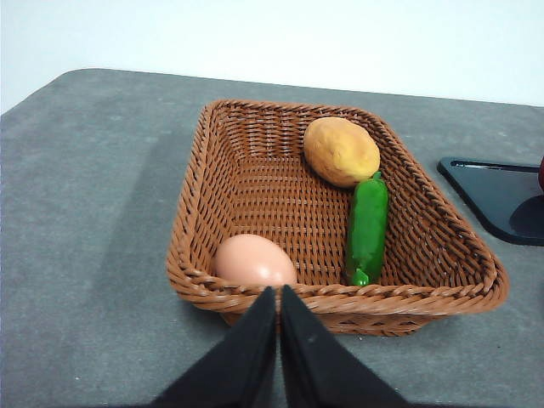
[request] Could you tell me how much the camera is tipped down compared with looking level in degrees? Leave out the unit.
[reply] 34
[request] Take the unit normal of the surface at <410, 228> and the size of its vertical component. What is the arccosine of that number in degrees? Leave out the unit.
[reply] 66
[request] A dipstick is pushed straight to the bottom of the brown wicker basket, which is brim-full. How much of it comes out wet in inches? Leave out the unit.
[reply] 2.3
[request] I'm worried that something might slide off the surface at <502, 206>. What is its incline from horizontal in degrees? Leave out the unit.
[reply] 1
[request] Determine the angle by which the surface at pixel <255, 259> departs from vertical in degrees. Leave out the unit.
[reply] 77
